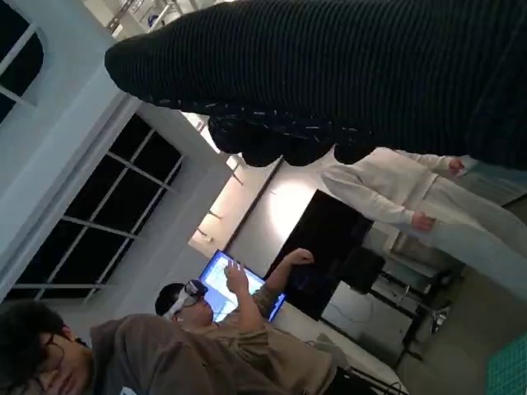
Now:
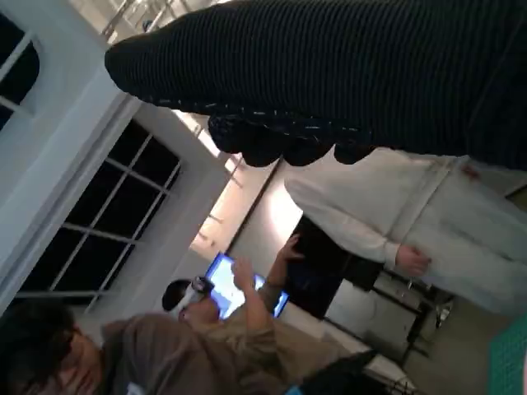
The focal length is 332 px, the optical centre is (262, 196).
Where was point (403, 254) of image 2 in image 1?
moved
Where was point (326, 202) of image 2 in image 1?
moved
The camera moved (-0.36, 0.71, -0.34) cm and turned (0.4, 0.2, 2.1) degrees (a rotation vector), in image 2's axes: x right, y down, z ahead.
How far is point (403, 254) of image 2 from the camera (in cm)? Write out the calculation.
Same point in image 1: it moved, so can't triangulate
Estimated depth ~ 86.3 cm
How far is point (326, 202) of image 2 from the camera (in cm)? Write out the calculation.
Same point in image 1: it moved, so can't triangulate
Estimated depth ~ 97.3 cm
